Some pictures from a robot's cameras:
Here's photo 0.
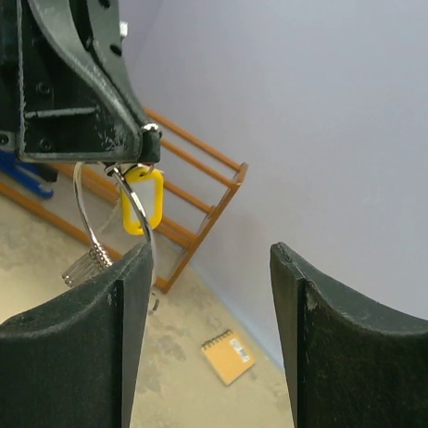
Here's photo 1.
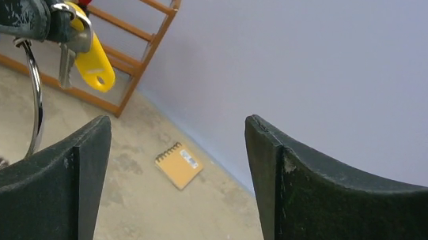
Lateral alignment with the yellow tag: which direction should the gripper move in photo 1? left
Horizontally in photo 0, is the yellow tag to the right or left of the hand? left
